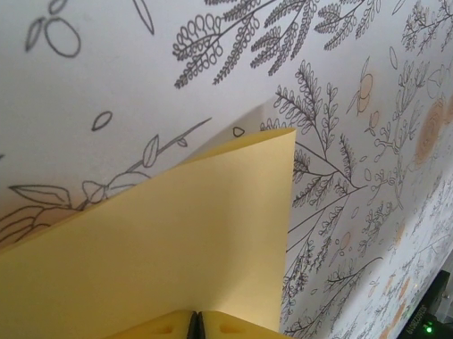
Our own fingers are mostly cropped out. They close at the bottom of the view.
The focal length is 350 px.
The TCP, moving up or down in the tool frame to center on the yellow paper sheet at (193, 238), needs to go 2.8 centimeters up.
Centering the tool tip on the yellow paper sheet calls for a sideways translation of 0.1 centimeters to the left.
